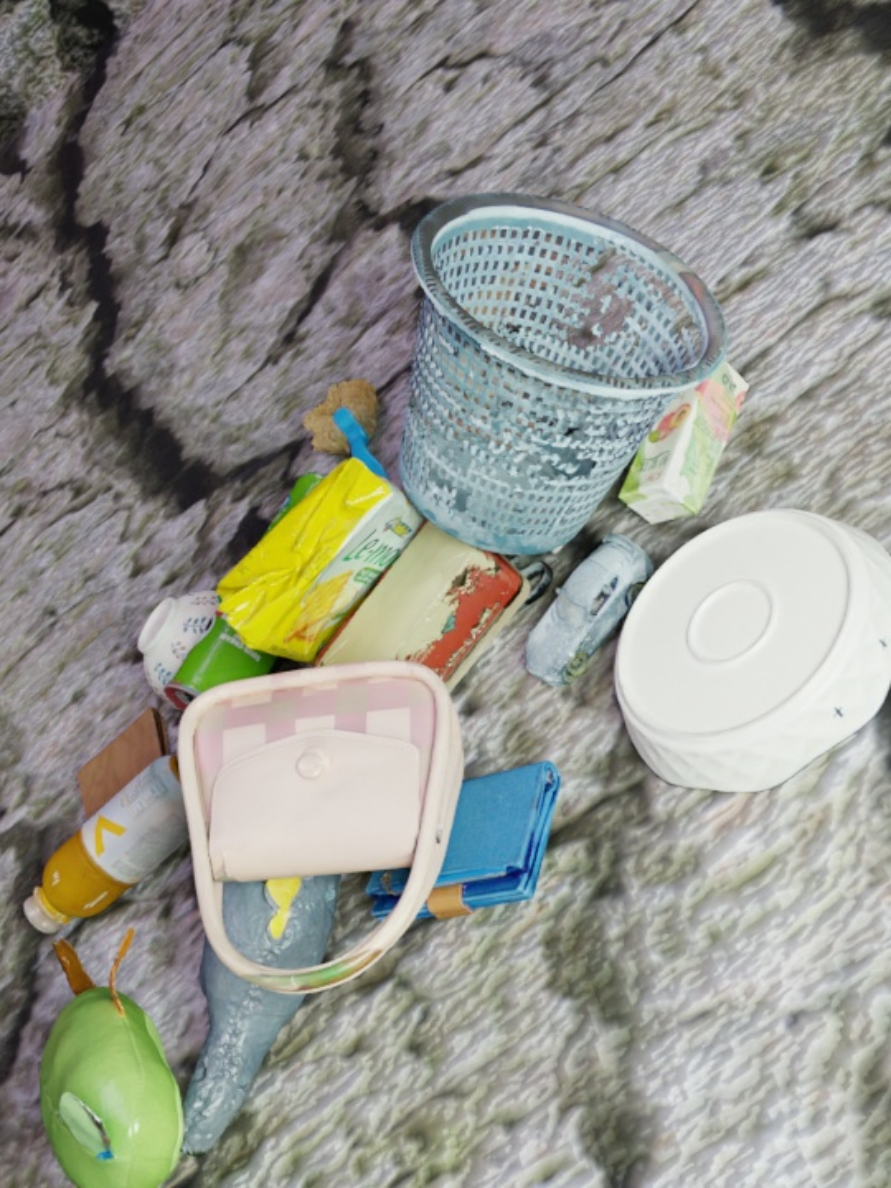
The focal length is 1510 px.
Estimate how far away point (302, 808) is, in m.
0.958
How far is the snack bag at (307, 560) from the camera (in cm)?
118.2
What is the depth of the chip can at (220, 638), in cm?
131.8
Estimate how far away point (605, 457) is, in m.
1.182
